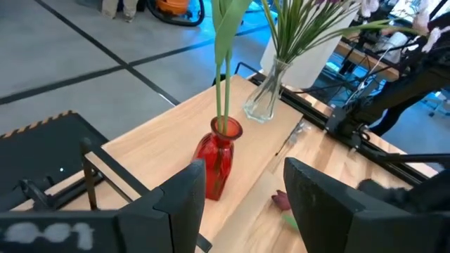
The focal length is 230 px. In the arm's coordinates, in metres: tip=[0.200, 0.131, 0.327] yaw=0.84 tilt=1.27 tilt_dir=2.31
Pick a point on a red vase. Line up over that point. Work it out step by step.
Red vase: at (214, 150)
Where the gripper would land: below the image
Gap right in the image: about 0.007 m
Gap up in the image: about 0.120 m
Image right, in the arm's axes = (cos(yaw), sin(yaw)) = (cos(0.84), sin(0.84)) = (0.667, 0.745)
Image up, in the arm's axes = (-sin(yaw), cos(yaw)) = (-0.745, 0.667)
Move = gap right * image right + gap up * image up = 0.007 * (0.667, 0.745) + 0.120 * (-0.745, 0.667) = (-0.085, 0.085) m
New position = tip + move = (0.200, 0.131) + (-0.085, 0.085) = (0.115, 0.216) m
Distance to move = sqrt((-0.085)^2 + 0.085^2) = 0.120 m
Lined up already (within 0.02 m)? 0.120 >= 0.02, so no
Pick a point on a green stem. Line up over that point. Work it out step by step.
Green stem: at (228, 52)
Where the gripper would land: below the image
Gap right in the image: about -0.008 m
Gap up in the image: about 0.154 m
Image right, in the arm's axes = (cos(yaw), sin(yaw)) = (cos(0.84), sin(0.84)) = (0.667, 0.745)
Image up, in the arm's axes = (-sin(yaw), cos(yaw)) = (-0.745, 0.667)
Move = gap right * image right + gap up * image up = -0.008 * (0.667, 0.745) + 0.154 * (-0.745, 0.667) = (-0.120, 0.097) m
New position = tip + move = (0.200, 0.131) + (-0.120, 0.097) = (0.080, 0.228) m
Distance to move = sqrt((-0.120)^2 + 0.097^2) = 0.154 m
Lined up already (within 0.02 m)? 0.154 >= 0.02, so no
